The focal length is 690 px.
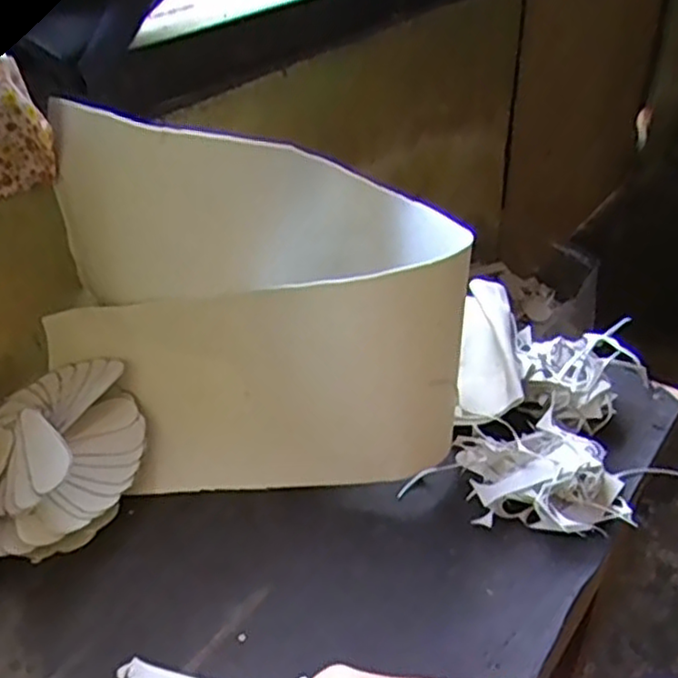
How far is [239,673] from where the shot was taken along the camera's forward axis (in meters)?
0.39

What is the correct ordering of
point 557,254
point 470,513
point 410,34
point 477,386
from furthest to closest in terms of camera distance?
point 557,254 > point 410,34 > point 477,386 > point 470,513

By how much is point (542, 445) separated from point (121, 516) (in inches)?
11.81

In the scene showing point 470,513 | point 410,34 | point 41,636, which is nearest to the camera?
point 41,636

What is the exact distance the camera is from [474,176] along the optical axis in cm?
105.1

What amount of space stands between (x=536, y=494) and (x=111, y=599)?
0.28 m

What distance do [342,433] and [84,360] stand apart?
215mm

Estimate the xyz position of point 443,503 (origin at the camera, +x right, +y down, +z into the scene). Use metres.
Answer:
(0.073, 0.115, 0.482)

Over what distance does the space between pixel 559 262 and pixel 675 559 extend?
434 mm

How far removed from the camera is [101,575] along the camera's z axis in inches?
17.73

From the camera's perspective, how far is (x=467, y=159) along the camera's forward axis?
3.404ft

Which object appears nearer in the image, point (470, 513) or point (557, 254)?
point (470, 513)

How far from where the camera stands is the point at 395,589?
430 millimetres

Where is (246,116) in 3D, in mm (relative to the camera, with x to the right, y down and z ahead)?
(-92, -221, 688)

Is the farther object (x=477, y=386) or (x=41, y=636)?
(x=477, y=386)

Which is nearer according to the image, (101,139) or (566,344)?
(101,139)

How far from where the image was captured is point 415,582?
17.05 inches

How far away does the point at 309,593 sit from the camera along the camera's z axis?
430 mm

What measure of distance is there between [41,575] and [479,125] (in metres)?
0.88

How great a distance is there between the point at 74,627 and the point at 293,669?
0.14 meters

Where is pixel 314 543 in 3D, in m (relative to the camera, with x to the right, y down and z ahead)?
(-0.017, 0.136, 0.459)

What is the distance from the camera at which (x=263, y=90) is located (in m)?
0.69

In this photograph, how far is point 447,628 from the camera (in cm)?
40.6
